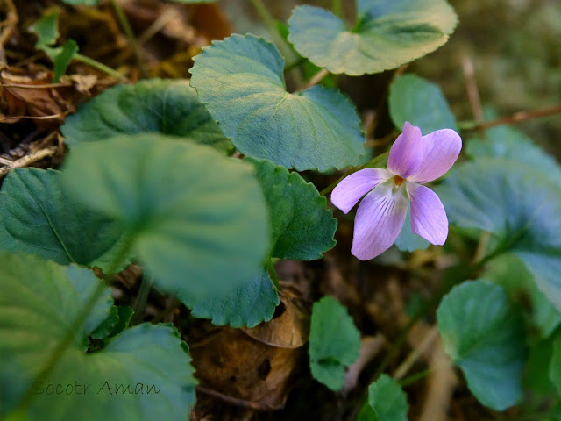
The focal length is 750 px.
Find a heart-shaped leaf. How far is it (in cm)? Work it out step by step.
Pixel: (176, 208)
Endpoints: (74, 146), (260, 262)
Size in the image = sqrt((260 - 74)^2 + (262 - 146)^2) = 219 px
Physical size ≈ 2.2 cm
Distance = focal length * physical size / size in the image = 750 * 2.2 / 219 = 7.5 cm
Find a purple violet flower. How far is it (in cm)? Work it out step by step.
Pixel: (400, 191)
Endpoints: (351, 251), (452, 130)
Size in the image = sqrt((452 - 351)^2 + (251 - 130)^2) = 158 px
Physical size ≈ 2.2 cm
Distance = focal length * physical size / size in the image = 750 * 2.2 / 158 = 10.4 cm
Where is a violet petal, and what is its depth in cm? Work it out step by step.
Pixel: (379, 220)
Endpoints: (360, 259), (404, 183)
Size in the image = sqrt((404 - 360)^2 + (259 - 183)^2) = 88 px
Physical size ≈ 1.2 cm
Distance = focal length * physical size / size in the image = 750 * 1.2 / 88 = 10.2 cm
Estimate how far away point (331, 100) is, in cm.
11.6
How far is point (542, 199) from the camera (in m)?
0.14
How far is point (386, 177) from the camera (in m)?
0.10
